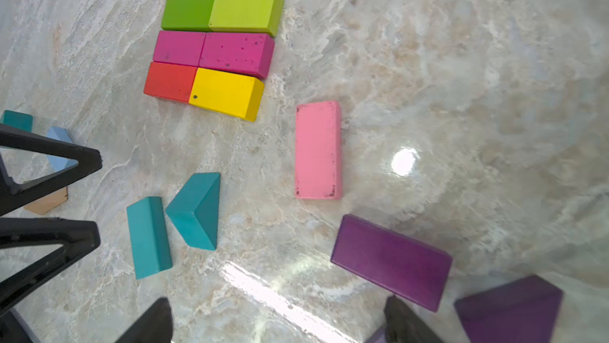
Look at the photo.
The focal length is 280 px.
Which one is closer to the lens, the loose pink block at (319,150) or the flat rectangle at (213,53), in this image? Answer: loose pink block
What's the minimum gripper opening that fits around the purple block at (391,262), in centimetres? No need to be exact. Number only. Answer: 3
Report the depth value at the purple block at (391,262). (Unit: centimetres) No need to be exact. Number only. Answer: 15
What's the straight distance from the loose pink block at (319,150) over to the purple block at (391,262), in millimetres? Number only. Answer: 75
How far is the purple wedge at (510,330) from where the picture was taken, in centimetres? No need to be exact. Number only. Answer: 12
